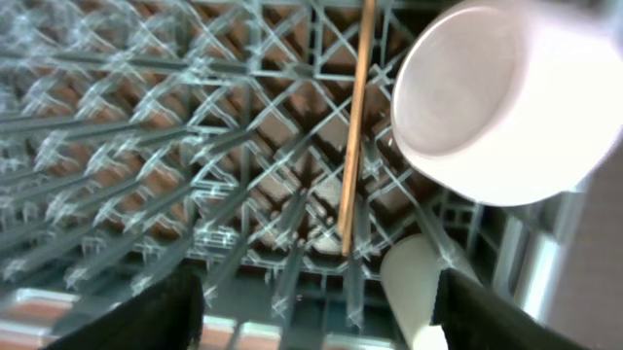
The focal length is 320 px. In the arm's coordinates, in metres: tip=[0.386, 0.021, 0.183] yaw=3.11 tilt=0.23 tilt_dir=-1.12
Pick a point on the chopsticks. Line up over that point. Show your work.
Chopsticks: at (354, 126)
Where the gripper would land: (336, 162)
Gap right in the image ≈ 0.013 m
Gap up in the image ≈ 0.032 m
Image right, in the arm's axes = (cos(yaw), sin(yaw)) = (cos(3.11), sin(3.11)) = (-1.000, 0.032)
Image up, in the arm's axes = (-sin(yaw), cos(yaw)) = (-0.032, -1.000)
Move = gap right × image right + gap up × image up = 0.013 × (-1.000, 0.032) + 0.032 × (-0.032, -1.000) = (-0.014, -0.032) m
New position = tip + move = (0.386, 0.021) + (-0.014, -0.032) = (0.372, -0.011) m
Length of the move = √((-0.014)² + (-0.032)²) = 0.035 m
Lined up before moving (within 0.02 m)? 0.035 ≥ 0.02, so no
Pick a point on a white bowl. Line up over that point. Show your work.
White bowl: at (506, 97)
Where the gripper would land: (336, 162)
Gap right in the image ≈ 0.078 m
Gap up in the image ≈ 0.057 m
Image right, in the arm's axes = (cos(yaw), sin(yaw)) = (cos(3.11), sin(3.11)) = (-1.000, 0.032)
Image up, in the arm's axes = (-sin(yaw), cos(yaw)) = (-0.032, -1.000)
Move = gap right × image right + gap up × image up = 0.078 × (-1.000, 0.032) + 0.057 × (-0.032, -1.000) = (-0.080, -0.055) m
New position = tip + move = (0.386, 0.021) + (-0.080, -0.055) = (0.306, -0.034) m
Length of the move = √((-0.080)² + (-0.055)²) = 0.097 m
Lined up before moving (within 0.02 m)? 0.097 ≥ 0.02, so no
